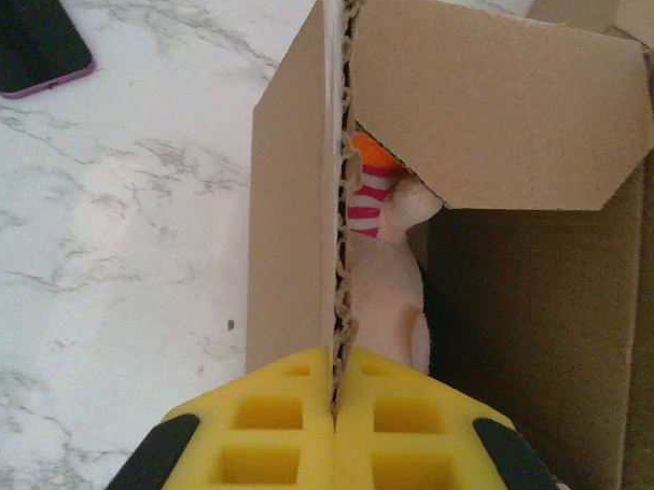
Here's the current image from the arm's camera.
Query: Estimate depth: pixel x=412, y=210.
Result: Approx. 19.7 centimeters
Query: Seen from the camera, which is farther off, pixel x=435, y=247 or pixel x=516, y=437?
Result: Pixel x=435, y=247
Query: distance from pixel x=106, y=293 to pixel x=102, y=70?
Result: Approx. 17.6 centimeters
